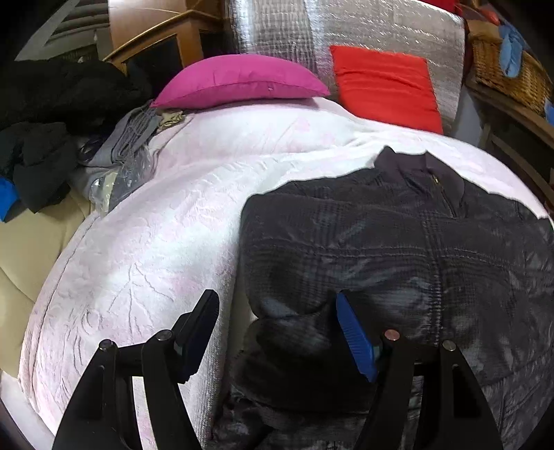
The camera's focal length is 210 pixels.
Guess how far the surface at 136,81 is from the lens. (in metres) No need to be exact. 0.37 metres
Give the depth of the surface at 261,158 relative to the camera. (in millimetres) 378 millimetres
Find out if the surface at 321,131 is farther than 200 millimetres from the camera yep
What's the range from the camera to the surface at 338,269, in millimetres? 136 millimetres
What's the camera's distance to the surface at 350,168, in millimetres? 318 millimetres
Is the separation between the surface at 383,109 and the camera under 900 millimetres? yep
